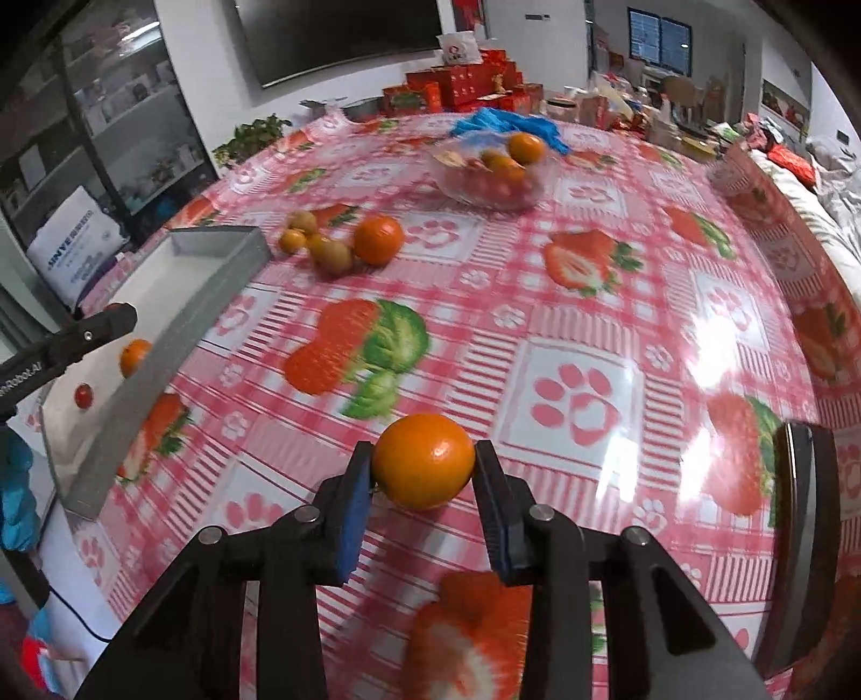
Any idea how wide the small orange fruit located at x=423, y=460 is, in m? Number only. 0.03
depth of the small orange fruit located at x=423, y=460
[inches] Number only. 4
